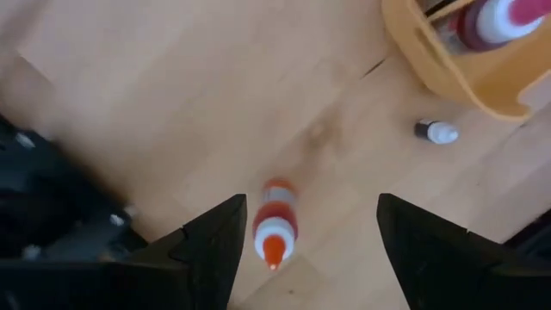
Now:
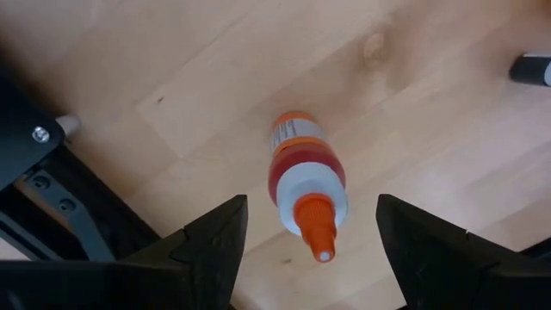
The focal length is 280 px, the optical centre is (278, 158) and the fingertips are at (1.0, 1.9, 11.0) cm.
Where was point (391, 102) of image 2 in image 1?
[340, 163]
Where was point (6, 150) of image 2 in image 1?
[94, 233]
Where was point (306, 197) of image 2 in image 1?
[270, 237]
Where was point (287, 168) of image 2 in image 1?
[262, 221]
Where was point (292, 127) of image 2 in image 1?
[269, 193]
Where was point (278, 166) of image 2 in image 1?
[258, 220]
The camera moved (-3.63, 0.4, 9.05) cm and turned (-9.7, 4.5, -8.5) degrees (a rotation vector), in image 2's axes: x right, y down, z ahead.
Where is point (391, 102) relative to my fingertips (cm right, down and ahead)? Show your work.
Same point in image 1: (340, 163)
Lens distortion: small
With the camera's turn undone = (340, 163) rotated by (9.7, -4.5, 8.5) degrees = (320, 123)
Disparity in x = 320 - 391 = -71 px
Pixels from centre = 320 - 278 = 42 px
Depth = (focal length · move right - pixels from centre · move ahead) / disparity = (280 · (-3.63) - 42 · 9.05) / (-71) = (-1016.4 - 380.1) / (-71) = -1396.5 / (-71) = 19.7 cm
Right of the camera = (x - centre x) · depth / focal length = (391 - 278) · 19.7 / 280 = 8.0 cm
Down from the camera = (y - centre y) · depth / focal length = (102 - 158) · 19.7 / 280 = -3.9 cm
From the fingertips = (right, down, depth) - fingertips = (8.0, -3.9, 19.7) - (1.0, 1.9, 11.0) = (7.0, -5.8, 8.7) cm
Between the fingers? no
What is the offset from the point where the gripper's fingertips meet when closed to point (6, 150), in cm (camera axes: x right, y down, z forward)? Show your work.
Same point in image 1: (94, 233)
Lens distortion: small
With the camera's turn undone = (94, 233) rotated by (9.7, -4.5, 8.5) degrees = (60, 157)
Disparity in x = 60 - 6 = 54 px
Pixels from centre = 60 - 278 = -218 px
Depth = (focal length · move right - pixels from centre · move ahead) / disparity = (280 · (-3.63) - (-218) · 9.05) / 54 = (-1016.4 - (-1972.9)) / 54 = 956.5 / 54 = 17.7 cm
Right of the camera ≈ -17.4 cm
Down from the camera ≈ -0.5 cm
From the fingertips = (right, down, depth) - fingertips = (-17.4, -0.5, 17.7) - (1.0, 1.9, 11.0) = (-18.4, -2.4, 6.7) cm
Between the fingers? no
